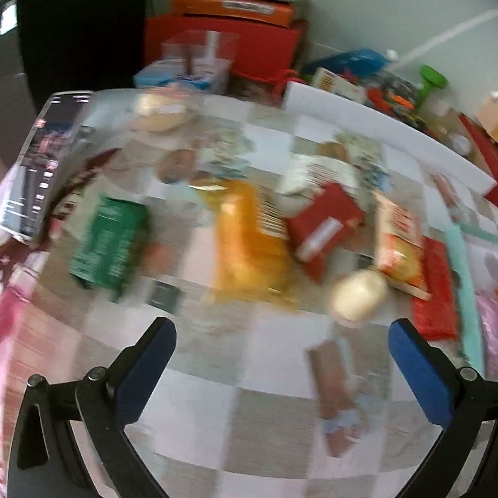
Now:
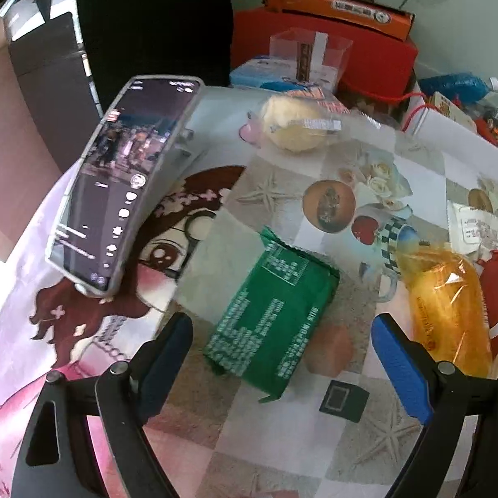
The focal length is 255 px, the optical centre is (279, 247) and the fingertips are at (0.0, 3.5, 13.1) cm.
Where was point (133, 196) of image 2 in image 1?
[50, 174]
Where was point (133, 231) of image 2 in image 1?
[50, 196]
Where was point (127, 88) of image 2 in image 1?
[51, 102]
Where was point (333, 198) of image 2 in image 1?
[178, 161]
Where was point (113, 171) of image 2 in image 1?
[39, 160]
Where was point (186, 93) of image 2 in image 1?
[82, 102]
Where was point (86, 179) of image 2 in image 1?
[23, 168]
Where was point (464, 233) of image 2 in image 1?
[293, 174]
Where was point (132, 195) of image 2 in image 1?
[49, 173]
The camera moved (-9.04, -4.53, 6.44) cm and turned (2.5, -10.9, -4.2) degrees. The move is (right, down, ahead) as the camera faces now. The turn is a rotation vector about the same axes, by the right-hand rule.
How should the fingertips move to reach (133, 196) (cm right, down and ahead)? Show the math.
Match in image 1: (50, 174)
Lens distortion: too large to triangulate
Depth by eye ≈ 13.6 cm
Right of the camera ≈ -9.0 cm
Down from the camera ≈ -3.1 cm
Offset = (right, down, depth) - fingertips = (-9.0, -3.1, 13.6) - (0.0, 3.5, 13.1) = (-9.0, -6.6, 0.5) cm
Between the fingers? no
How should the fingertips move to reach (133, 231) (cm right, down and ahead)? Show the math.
Match in image 1: (50, 196)
Lens distortion: too large to triangulate
Depth by eye ≈ 13.7 cm
Right of the camera ≈ -8.9 cm
Down from the camera ≈ -1.0 cm
Offset = (right, down, depth) - fingertips = (-8.9, -1.0, 13.7) - (0.0, 3.5, 13.1) = (-8.9, -4.5, 0.6) cm
Between the fingers? no
